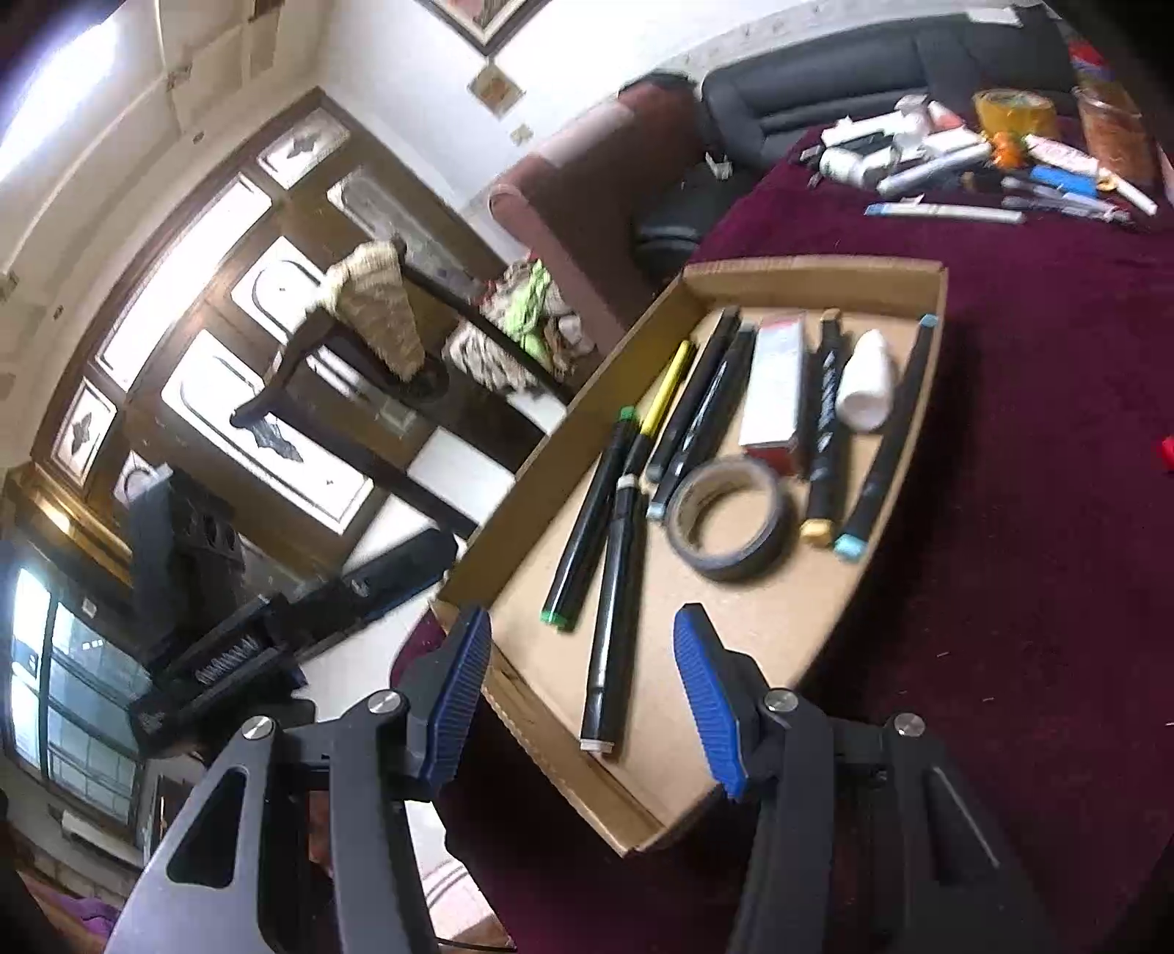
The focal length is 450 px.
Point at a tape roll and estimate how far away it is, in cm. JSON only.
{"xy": [727, 475], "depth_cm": 21.1}
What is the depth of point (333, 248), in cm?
230.3
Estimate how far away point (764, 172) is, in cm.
108.3
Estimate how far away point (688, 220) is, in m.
1.095
